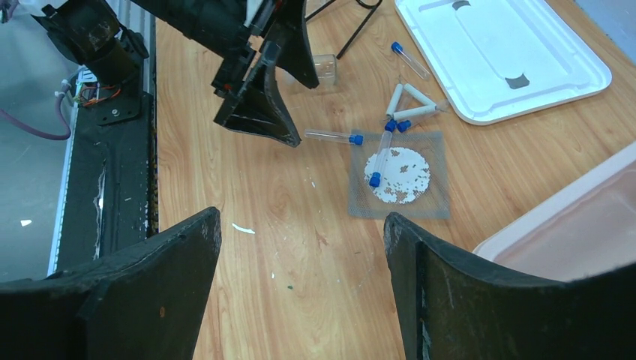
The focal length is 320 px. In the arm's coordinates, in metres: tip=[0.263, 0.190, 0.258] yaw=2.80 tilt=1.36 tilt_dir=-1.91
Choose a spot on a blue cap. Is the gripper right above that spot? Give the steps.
Blue cap: at (374, 183)
Where the gripper would land: (322, 292)
Offset right in the image: about 0.069 m
Offset up in the image: about 0.129 m
Image right, in the arm's axes = (cos(yaw), sin(yaw)) = (cos(2.80), sin(2.80)) = (-0.942, 0.335)
Image up, in the arm's axes = (-sin(yaw), cos(yaw)) = (-0.335, -0.942)
Move = offset right * image right + offset up * image up = 0.069 * (-0.942, 0.335) + 0.129 * (-0.335, -0.942) = (-0.108, -0.098) m
New position = tip + move = (0.263, 0.190) + (-0.108, -0.098) = (0.155, 0.092) m
Distance to move = sqrt((-0.108)^2 + (-0.098)^2) = 0.146 m
Lined up (within 0.02 m)? 0.146 >= 0.02, so no
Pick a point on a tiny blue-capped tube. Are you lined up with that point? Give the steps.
Tiny blue-capped tube: at (418, 67)
Where the gripper would land: (322, 292)
Offset right in the image: about 0.153 m
Offset up in the image: about 0.325 m
Image right, in the arm's axes = (cos(yaw), sin(yaw)) = (cos(2.80), sin(2.80)) = (-0.942, 0.335)
Image up, in the arm's axes = (-sin(yaw), cos(yaw)) = (-0.335, -0.942)
Move = offset right * image right + offset up * image up = 0.153 * (-0.942, 0.335) + 0.325 * (-0.335, -0.942) = (-0.253, -0.255) m
New position = tip + move = (0.263, 0.190) + (-0.253, -0.255) = (0.010, -0.065) m
Distance to move = sqrt((-0.253)^2 + (-0.255)^2) = 0.359 m
Lined up (within 0.02 m)? 0.359 >= 0.02, so no
